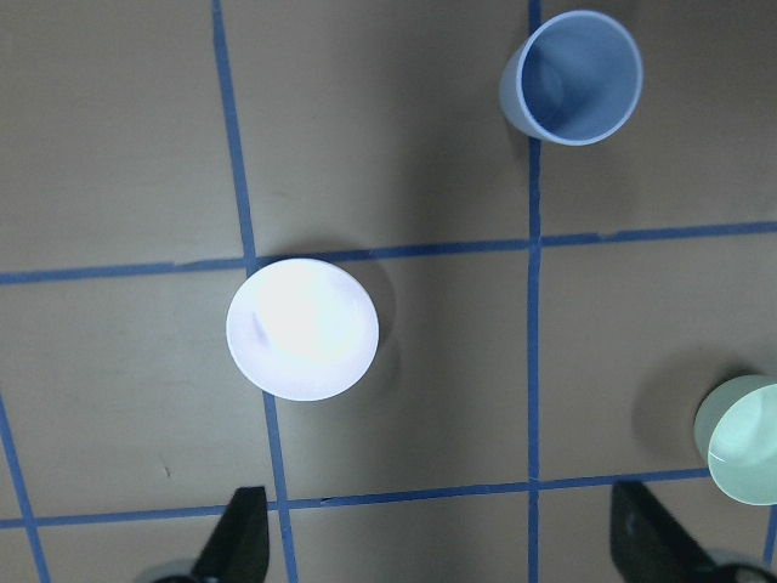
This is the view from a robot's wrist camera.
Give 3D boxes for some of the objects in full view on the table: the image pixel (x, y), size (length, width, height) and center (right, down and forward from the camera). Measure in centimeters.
1. blue cup: [578, 79]; [8.0, 7.9, 10.0]; [11.7, -14.3, 39.5] cm
2. white plate: [305, 329]; [11.7, 11.4, 3.7]; [-6.9, 2.8, 46.7] cm

